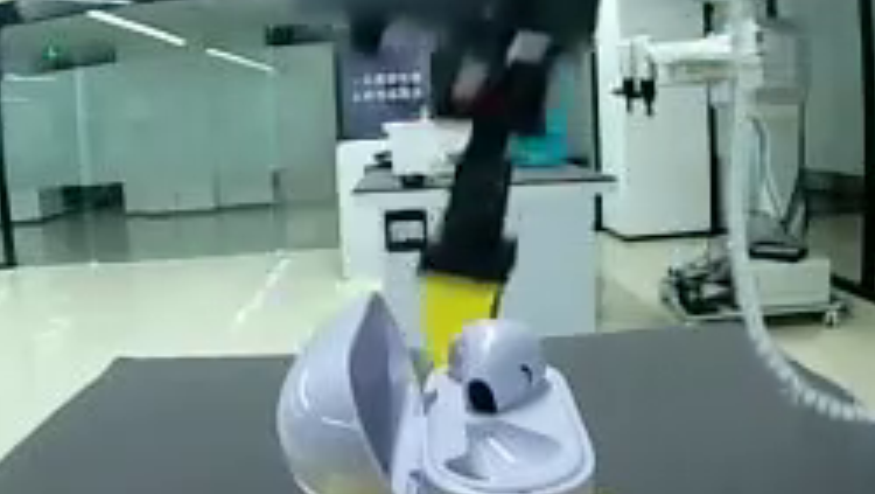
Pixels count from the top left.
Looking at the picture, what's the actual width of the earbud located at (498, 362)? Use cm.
1.4 centimeters
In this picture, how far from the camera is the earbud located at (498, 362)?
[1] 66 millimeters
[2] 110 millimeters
2
